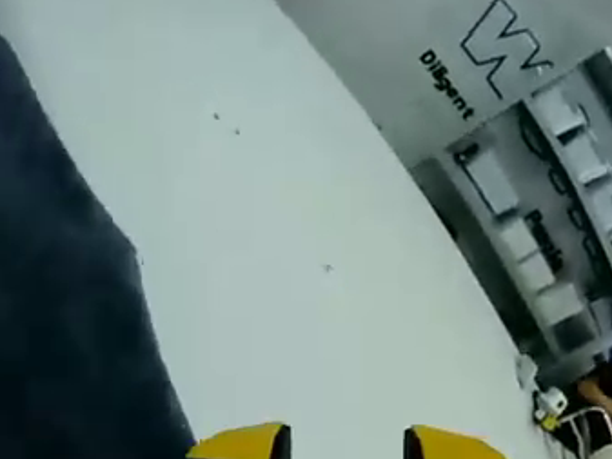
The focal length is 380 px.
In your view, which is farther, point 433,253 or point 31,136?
point 433,253

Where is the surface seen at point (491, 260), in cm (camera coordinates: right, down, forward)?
(126.2, 20.2, 240.9)

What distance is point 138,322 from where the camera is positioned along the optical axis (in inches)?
9.09

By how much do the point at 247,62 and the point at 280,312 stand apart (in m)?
0.447

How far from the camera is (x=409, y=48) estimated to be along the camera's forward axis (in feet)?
7.719

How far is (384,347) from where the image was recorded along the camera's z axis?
18.17 inches

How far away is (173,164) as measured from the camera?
0.362m

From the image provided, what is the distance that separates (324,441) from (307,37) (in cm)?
279.4

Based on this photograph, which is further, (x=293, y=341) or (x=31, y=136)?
(x=293, y=341)

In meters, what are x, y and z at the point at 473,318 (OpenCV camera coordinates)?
(0.366, 0.194, 0.773)

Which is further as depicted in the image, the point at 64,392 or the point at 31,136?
the point at 31,136

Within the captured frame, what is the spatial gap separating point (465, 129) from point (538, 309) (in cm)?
123.0

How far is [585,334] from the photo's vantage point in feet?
6.769

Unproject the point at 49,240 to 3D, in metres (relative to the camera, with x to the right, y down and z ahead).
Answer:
(-0.165, 0.004, 0.207)

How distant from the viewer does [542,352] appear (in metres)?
2.273

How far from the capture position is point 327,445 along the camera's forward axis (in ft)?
1.017

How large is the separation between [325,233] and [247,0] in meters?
0.654

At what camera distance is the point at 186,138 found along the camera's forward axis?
1.297 ft

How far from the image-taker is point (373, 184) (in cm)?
72.8

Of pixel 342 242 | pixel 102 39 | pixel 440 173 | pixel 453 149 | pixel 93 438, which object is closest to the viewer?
pixel 93 438

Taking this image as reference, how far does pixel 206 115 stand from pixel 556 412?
1045 mm

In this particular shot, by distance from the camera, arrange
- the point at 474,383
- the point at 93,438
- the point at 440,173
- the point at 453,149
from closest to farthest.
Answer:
the point at 93,438 < the point at 474,383 < the point at 453,149 < the point at 440,173

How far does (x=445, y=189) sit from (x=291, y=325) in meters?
2.294
